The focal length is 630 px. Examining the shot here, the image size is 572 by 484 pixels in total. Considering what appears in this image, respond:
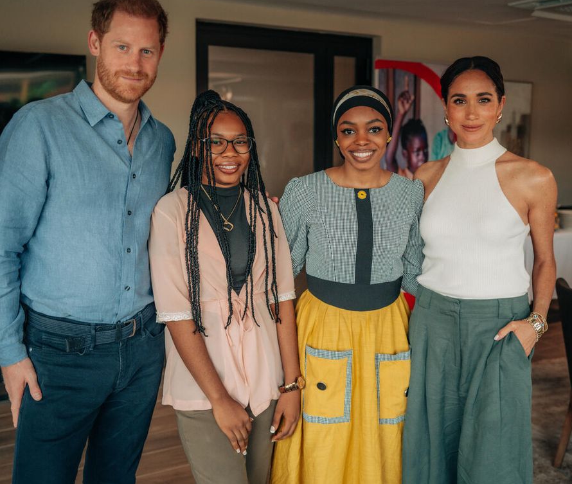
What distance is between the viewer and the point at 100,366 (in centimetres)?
164

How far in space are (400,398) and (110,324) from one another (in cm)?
89

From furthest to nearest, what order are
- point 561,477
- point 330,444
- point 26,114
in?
point 561,477
point 330,444
point 26,114

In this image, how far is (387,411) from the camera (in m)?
1.91

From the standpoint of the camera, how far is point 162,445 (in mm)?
3091

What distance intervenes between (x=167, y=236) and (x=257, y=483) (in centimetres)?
74

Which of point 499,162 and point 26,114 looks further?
point 499,162

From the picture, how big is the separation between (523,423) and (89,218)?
4.55 feet

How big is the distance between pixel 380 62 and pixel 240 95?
4.53 feet

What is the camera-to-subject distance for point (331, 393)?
1.85 metres

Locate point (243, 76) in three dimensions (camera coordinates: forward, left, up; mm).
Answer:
(5170, 350, 1353)

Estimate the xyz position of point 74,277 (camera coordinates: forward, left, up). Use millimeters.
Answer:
(1582, 530, -88)

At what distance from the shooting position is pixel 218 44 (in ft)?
16.4

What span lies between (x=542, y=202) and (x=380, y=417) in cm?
82

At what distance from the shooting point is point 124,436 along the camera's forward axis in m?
1.81

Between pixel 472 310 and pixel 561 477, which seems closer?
pixel 472 310

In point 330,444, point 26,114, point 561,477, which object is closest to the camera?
point 26,114

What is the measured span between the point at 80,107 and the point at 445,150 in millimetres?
4965

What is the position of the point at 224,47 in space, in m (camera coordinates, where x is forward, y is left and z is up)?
(5.03, 0.49, 1.55)

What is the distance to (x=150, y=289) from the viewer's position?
173 cm

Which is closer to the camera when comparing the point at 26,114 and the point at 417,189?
the point at 26,114

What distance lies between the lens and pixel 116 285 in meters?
1.63

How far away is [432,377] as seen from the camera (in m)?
1.93
